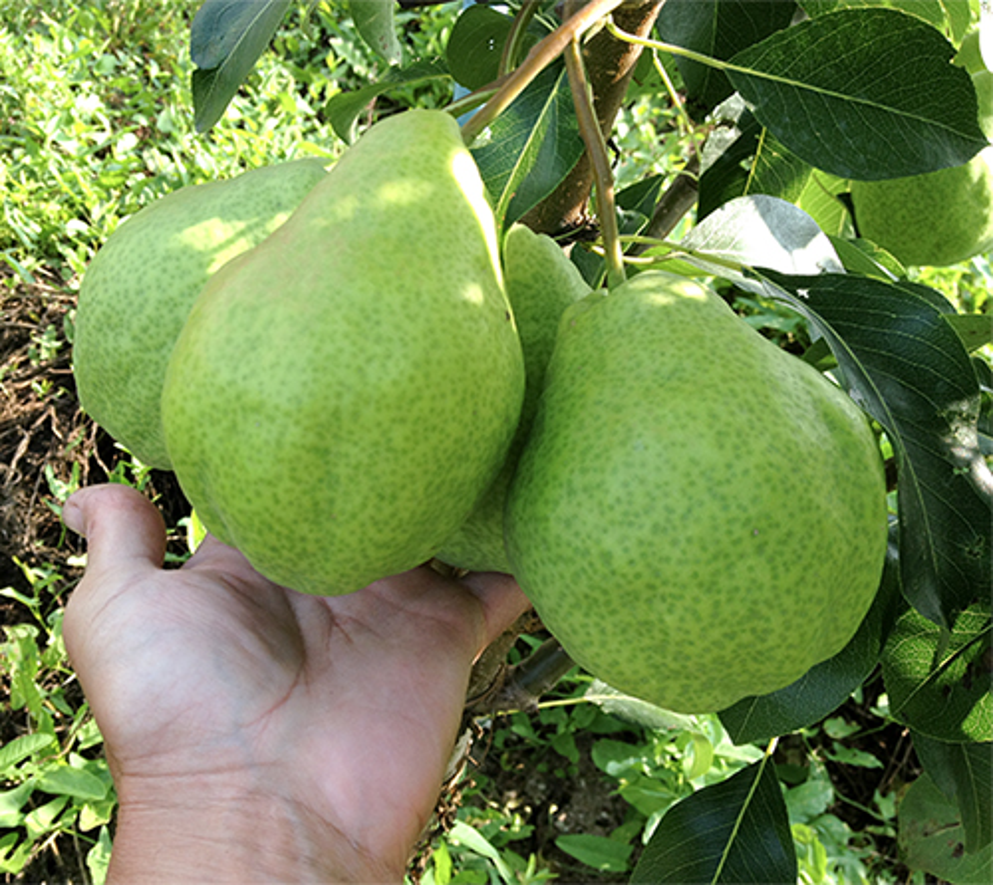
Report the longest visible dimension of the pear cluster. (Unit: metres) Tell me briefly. I'd put the pear cluster at 0.208 m.
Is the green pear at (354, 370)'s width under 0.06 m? no
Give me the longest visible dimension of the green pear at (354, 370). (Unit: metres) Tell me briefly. I'd guess 0.121 m.
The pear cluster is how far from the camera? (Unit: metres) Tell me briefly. Somewhere near 0.350 m.
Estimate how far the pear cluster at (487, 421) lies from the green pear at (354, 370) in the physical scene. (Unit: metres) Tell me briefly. The distance is about 0.040 m.
